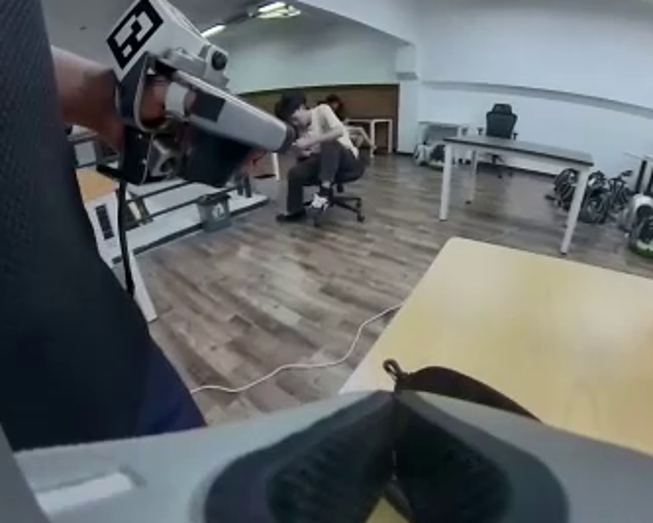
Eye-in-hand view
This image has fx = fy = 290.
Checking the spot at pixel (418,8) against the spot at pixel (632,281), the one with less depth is the spot at pixel (632,281).
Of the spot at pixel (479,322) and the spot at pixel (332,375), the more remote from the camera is the spot at pixel (332,375).
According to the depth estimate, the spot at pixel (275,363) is 1.34 m from the camera.
